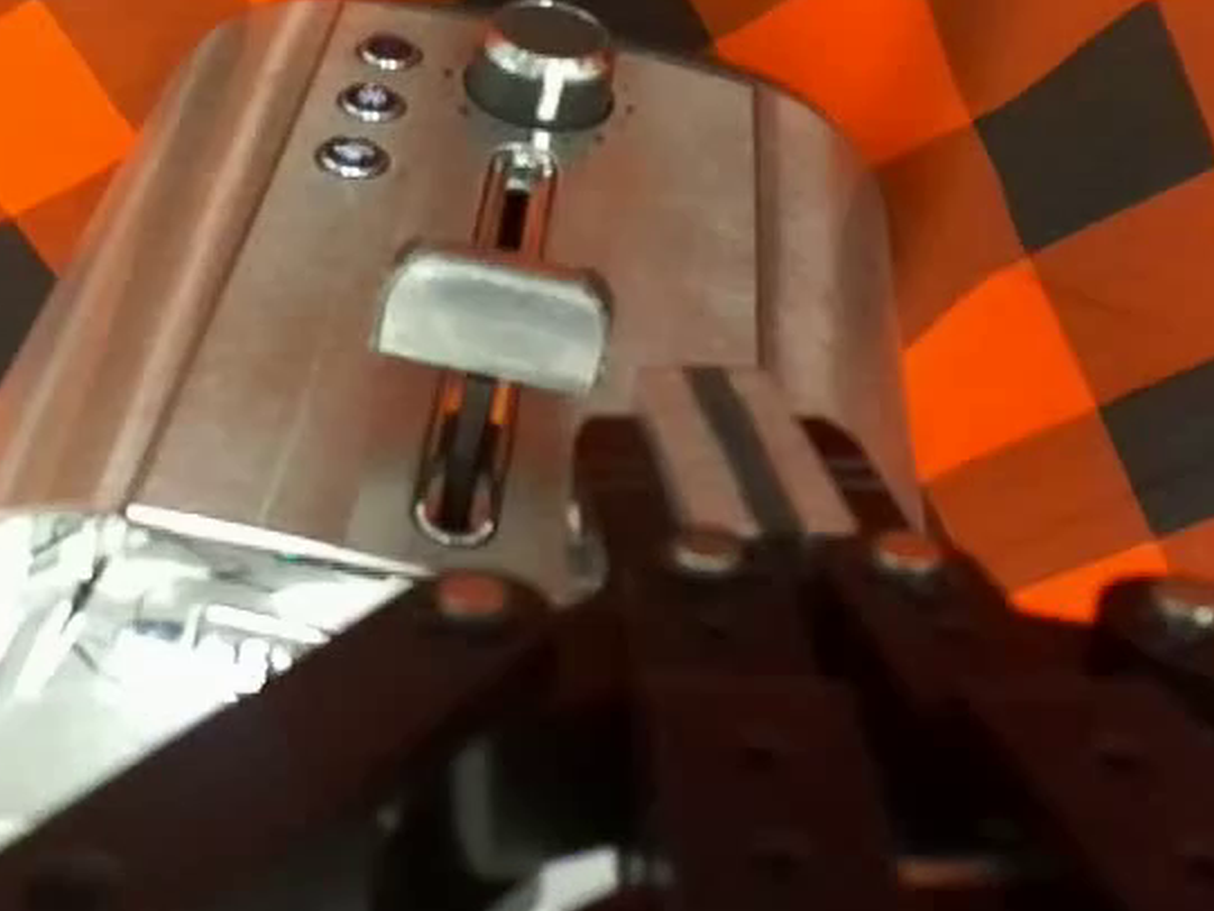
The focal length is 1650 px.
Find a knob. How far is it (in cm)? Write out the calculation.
Pixel: (546, 63)
Edges: (467, 67), (613, 67)
Size in pixels = 613 - 467 = 146 px
Physical size ≈ 2.5 cm
Distance = focal length * physical size / size in pixels = 1650 * 2.5 / 146 = 28.3 cm
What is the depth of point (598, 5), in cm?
33.1
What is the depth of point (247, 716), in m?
0.108
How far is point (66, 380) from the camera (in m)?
0.233
